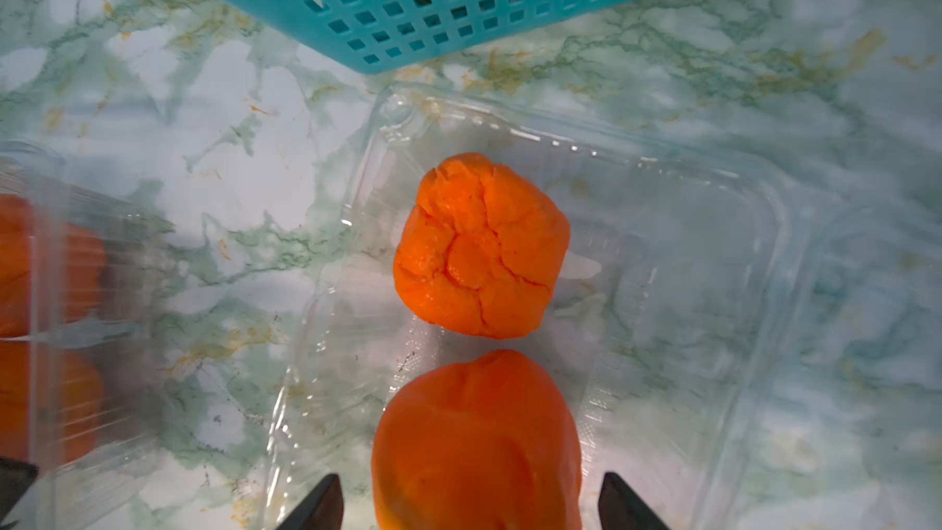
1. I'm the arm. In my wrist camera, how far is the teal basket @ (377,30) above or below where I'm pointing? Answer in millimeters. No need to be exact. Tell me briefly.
Should be 113 mm up.
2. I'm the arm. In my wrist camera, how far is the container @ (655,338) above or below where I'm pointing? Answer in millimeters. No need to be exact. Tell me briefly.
Should be 4 mm up.
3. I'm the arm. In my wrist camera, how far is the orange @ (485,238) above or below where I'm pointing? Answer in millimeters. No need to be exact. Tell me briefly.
Should be 51 mm up.
